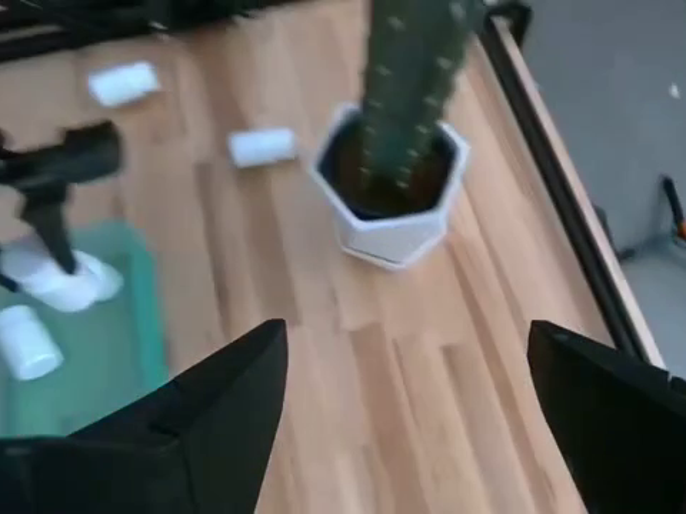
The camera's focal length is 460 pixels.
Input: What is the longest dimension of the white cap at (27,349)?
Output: 77 millimeters.
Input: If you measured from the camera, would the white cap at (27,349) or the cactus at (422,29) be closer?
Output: The cactus.
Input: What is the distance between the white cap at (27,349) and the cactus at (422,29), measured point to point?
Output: 476 millimeters.
